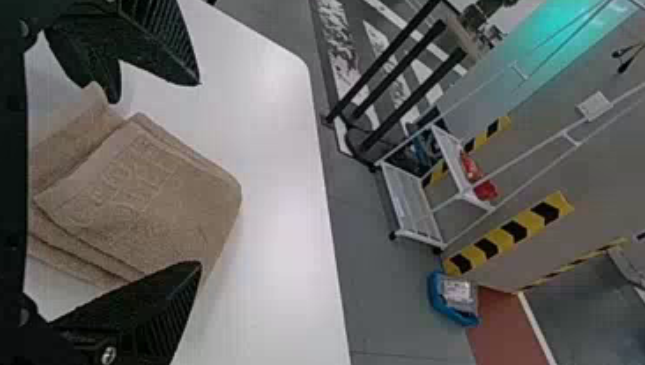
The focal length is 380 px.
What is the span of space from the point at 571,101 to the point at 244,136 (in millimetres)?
2014

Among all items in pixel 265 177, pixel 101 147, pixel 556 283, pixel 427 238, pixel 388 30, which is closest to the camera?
pixel 101 147

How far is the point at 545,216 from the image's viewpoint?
191.3cm

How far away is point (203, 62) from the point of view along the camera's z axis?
66.7cm

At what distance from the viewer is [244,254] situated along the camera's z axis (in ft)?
1.587

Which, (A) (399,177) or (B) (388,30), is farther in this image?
(B) (388,30)

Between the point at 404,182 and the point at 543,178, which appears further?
the point at 404,182

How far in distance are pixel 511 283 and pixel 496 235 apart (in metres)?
0.629

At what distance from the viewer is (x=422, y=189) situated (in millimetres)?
2596

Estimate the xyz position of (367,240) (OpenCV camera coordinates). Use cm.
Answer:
(24.0, 30.7, 202.7)

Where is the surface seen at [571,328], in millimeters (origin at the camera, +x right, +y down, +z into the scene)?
(2050, 1205, 3028)

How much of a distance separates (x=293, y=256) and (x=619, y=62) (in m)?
2.111

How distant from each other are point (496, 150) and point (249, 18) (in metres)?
1.990

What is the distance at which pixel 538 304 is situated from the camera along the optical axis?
2.909 metres

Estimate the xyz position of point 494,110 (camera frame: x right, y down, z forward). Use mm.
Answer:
(1092, -460, 2348)

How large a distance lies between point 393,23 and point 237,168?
5.675 m

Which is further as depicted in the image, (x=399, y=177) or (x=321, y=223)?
(x=399, y=177)

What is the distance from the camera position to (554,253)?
7.333 feet

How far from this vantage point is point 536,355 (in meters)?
2.407

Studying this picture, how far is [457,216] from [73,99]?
86.44 inches

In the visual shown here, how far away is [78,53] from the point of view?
1.428ft

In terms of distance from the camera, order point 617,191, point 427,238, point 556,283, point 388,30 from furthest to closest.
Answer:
1. point 388,30
2. point 556,283
3. point 427,238
4. point 617,191

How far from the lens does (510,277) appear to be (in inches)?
95.65
